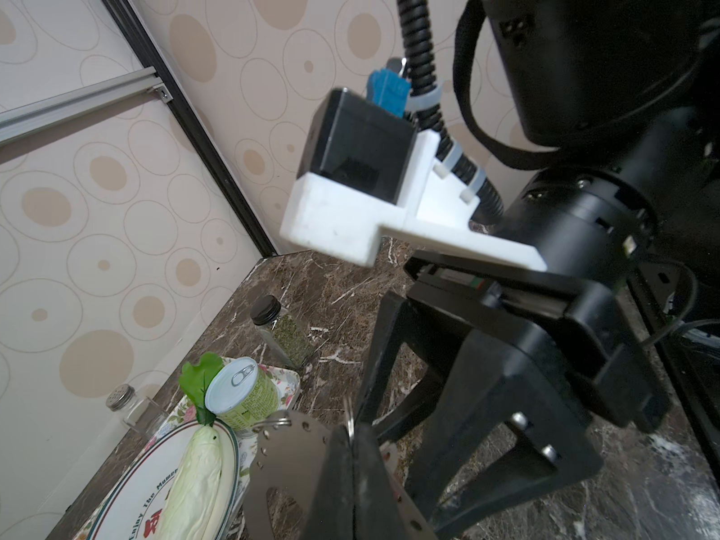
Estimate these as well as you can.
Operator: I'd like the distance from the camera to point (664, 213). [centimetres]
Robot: Point (664, 213) sits about 12.2 centimetres away.
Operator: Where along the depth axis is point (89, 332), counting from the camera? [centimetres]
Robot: That's 49.4 centimetres.
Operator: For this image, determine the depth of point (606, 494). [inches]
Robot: I'd estimate 9.3 inches.
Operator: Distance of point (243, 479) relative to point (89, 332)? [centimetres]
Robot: It comes to 37.5 centimetres.
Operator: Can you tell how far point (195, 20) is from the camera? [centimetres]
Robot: The depth is 55.3 centimetres.
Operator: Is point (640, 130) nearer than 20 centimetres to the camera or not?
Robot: yes
